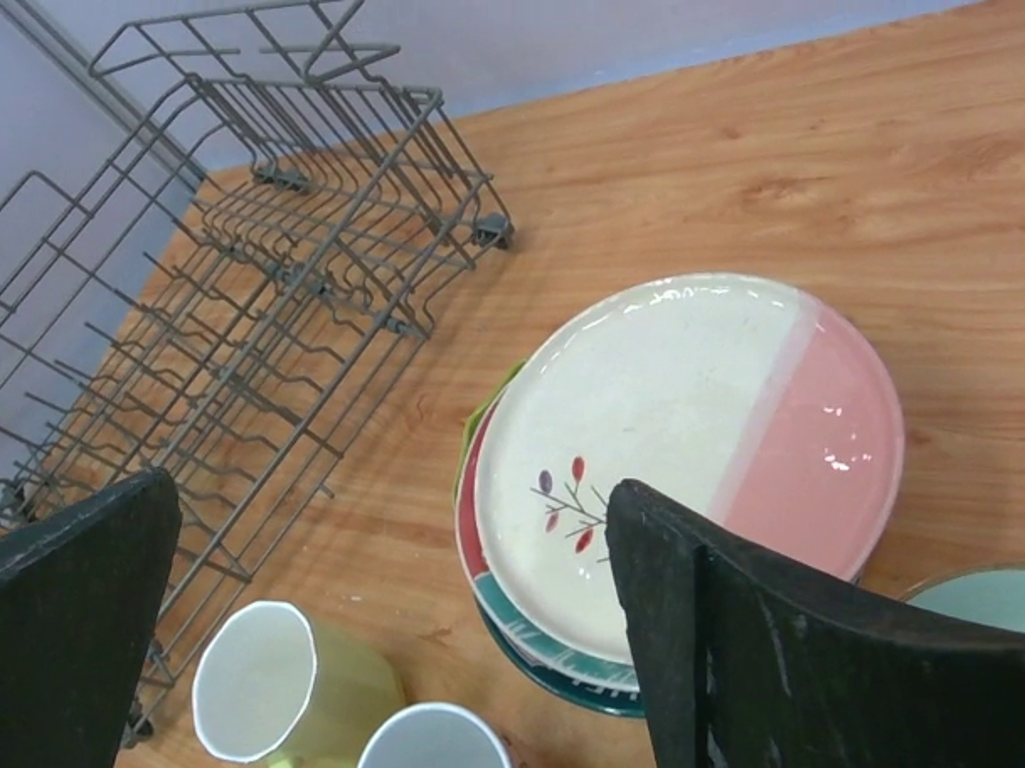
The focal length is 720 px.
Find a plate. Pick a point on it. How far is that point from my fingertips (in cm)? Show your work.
Where the fingertips would meet: at (389, 487), depth ~ 14.9 cm
Plate: at (711, 391), depth ~ 36.3 cm
Ahead = object depth - fingertip depth = 36.3 - 14.9 = 21.4 cm
Right of the fingertips ~ 15.3 cm
Down from the fingertips ~ -2.2 cm
Total distance = sqrt(ahead**2 + right**2 + down**2) = sqrt(21.4**2 + 15.3**2 + (-2.2)**2) = 26.4 cm
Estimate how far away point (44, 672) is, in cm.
9.7
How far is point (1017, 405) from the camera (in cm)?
35.8
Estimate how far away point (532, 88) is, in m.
0.69
